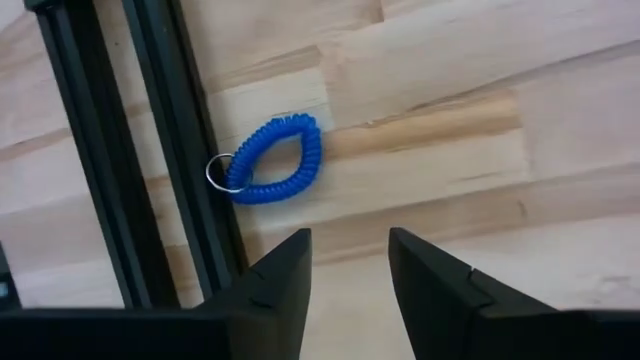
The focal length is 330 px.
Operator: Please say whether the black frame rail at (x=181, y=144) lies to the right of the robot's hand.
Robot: no
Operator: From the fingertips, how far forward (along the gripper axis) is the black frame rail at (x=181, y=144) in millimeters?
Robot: That'd be 65 mm.
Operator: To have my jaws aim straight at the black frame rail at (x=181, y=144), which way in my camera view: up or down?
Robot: Go up.
